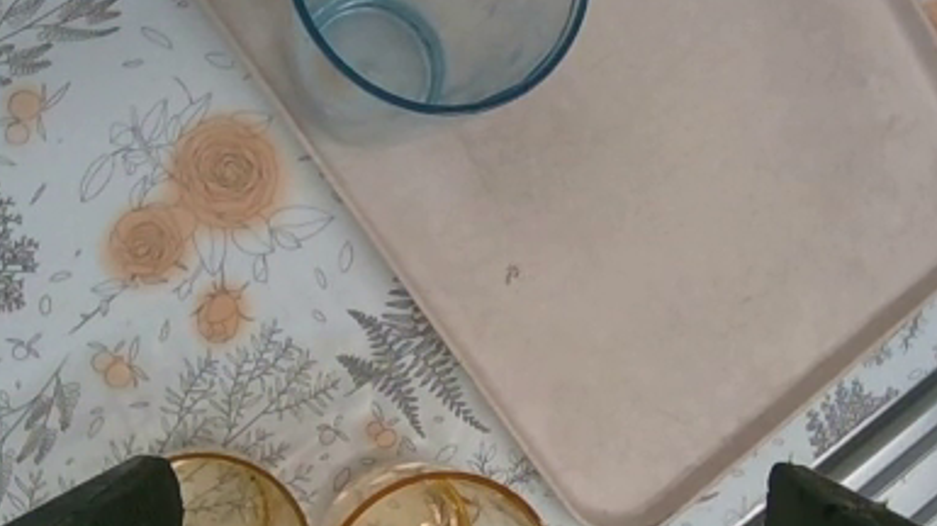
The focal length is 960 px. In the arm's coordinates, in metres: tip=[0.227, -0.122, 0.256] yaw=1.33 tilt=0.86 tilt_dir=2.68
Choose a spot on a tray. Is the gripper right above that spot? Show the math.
Tray: pixel (660, 247)
Going straight down, the gripper lands at: (331, 385)
Error right in the picture ≈ 0.144 m
Error up in the picture ≈ 0.058 m
Picture right, in the arm's axes = (cos(yaw), sin(yaw)) = (cos(1.33), sin(1.33)) = (0.238, 0.971)
Picture up, in the arm's axes = (-sin(yaw), cos(yaw)) = (-0.971, 0.238)
Move = error right × picture right + error up × picture up = 0.144 × (0.238, 0.971) + 0.058 × (-0.971, 0.238) = (-0.022, 0.154) m
Goal = tip + move = (0.227, -0.122) + (-0.022, 0.154) = (0.205, 0.032) m
Distance to move = √((-0.022)² + 0.154²) = 0.156 m
Lined up (within 0.02 m)? 0.156 ≥ 0.02, so no
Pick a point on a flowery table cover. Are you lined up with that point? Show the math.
Flowery table cover: pixel (13, 242)
Going straight down, the gripper lands at: (331, 385)
Error right in the picture ≈ -0.120 m
Error up in the picture ≈ 0.057 m
Picture right, in the arm's axes = (cos(yaw), sin(yaw)) = (cos(1.33), sin(1.33)) = (0.238, 0.971)
Picture up, in the arm's axes = (-sin(yaw), cos(yaw)) = (-0.971, 0.238)
Move = error right × picture right + error up × picture up = -0.120 × (0.238, 0.971) + 0.057 × (-0.971, 0.238) = (-0.084, -0.103) m
Goal = tip + move = (0.227, -0.122) + (-0.084, -0.103) = (0.143, -0.225) m
Distance to move = √((-0.084)² + (-0.103)²) = 0.133 m
Lined up (within 0.02 m)? 0.133 ≥ 0.02, so no
